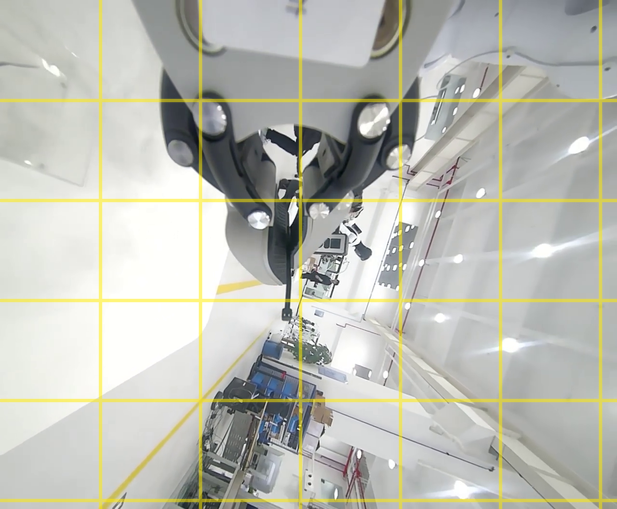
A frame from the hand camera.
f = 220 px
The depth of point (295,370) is 4.97m.
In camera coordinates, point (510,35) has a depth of 0.33m.
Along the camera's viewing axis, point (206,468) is 3.24m out.
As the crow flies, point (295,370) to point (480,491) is 3.56m.
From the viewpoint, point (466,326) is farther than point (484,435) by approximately 1.54m.
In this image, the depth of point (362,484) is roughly 5.23m.
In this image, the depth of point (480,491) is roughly 3.46m.
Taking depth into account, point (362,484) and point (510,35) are 7.56m apart.
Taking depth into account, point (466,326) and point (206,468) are 5.77m apart.
